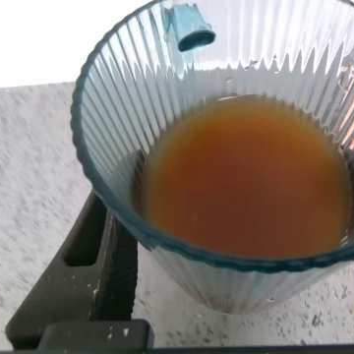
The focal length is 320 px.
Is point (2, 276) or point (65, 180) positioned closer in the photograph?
point (2, 276)

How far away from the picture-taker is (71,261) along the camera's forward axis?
0.271ft

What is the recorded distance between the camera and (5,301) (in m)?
0.250

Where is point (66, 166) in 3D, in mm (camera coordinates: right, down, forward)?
(-96, -9, 294)

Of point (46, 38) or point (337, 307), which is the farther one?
point (46, 38)

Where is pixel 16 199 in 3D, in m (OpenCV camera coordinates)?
(-0.135, 0.020, 0.288)

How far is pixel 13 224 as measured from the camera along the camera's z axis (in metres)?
0.278

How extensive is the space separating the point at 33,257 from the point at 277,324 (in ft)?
0.621

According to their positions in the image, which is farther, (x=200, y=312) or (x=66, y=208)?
(x=66, y=208)

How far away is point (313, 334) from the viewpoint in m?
0.196

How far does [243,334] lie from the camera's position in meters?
0.206

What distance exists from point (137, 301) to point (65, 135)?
0.168 meters

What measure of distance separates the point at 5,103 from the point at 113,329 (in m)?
0.340

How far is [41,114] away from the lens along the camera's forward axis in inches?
12.89

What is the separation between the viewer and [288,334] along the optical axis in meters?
0.200

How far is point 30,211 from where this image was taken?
0.280 metres

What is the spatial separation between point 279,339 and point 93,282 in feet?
0.562
